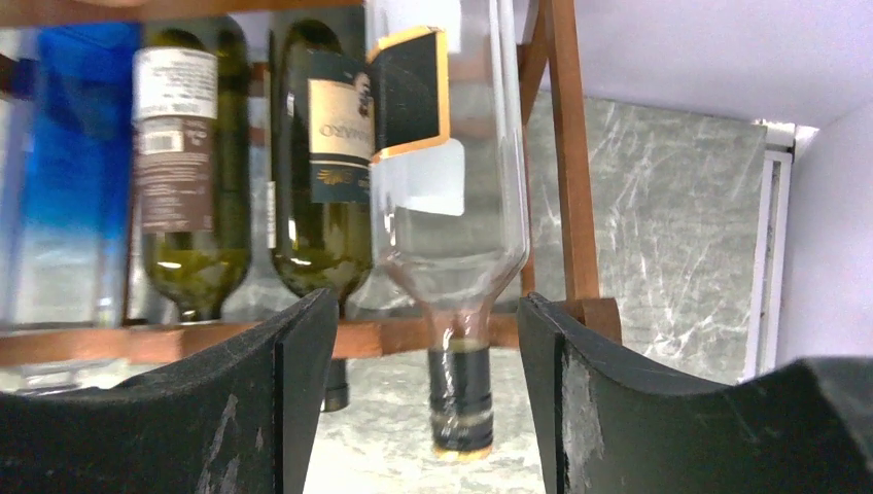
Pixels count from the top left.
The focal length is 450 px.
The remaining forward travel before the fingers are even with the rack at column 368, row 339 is 1.8cm.
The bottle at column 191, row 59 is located 26.7cm from the end effector's fingertips.
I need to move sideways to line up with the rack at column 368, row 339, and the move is 3.0cm left.
